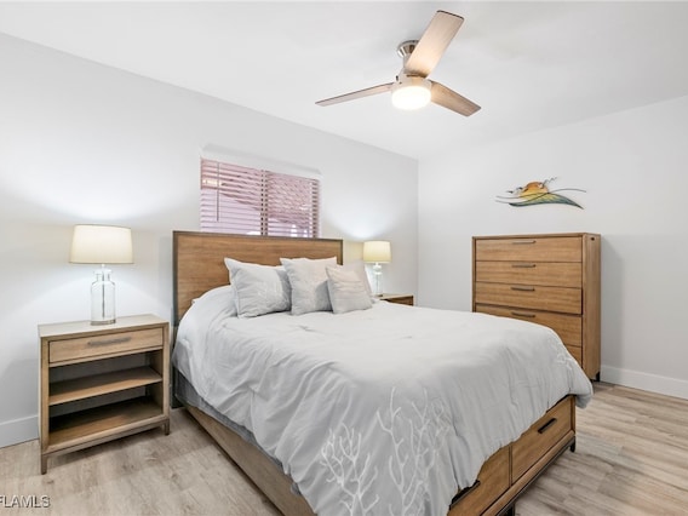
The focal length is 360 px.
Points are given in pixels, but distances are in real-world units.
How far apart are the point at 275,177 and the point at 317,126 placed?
28.5 inches

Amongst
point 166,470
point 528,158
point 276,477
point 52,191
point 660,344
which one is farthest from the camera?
point 528,158

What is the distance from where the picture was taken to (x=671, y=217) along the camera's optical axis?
2.98m

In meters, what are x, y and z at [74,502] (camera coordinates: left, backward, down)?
(1.26, -1.72, 1.14)

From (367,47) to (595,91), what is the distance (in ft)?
6.40

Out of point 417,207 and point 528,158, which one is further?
point 417,207

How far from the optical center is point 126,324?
7.57 feet

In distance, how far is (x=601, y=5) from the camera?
186 cm

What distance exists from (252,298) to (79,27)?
190cm

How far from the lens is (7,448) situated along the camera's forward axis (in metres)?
2.20

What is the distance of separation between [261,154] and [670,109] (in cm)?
357

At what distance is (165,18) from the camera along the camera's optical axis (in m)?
2.06

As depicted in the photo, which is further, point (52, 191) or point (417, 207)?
point (417, 207)

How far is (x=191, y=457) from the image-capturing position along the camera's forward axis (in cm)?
209

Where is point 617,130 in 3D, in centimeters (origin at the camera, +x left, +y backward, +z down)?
(-252, -324, -118)

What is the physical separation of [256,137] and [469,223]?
8.68 feet

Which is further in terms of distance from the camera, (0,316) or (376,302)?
(376,302)

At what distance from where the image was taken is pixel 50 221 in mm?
2369

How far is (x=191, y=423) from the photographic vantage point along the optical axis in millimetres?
2522

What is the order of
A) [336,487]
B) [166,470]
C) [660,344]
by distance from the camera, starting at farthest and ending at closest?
[660,344]
[166,470]
[336,487]

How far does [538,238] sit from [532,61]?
152cm

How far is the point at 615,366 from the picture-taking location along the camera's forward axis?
327 cm

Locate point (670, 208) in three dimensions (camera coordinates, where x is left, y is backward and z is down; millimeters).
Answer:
(-2779, -2987, -418)
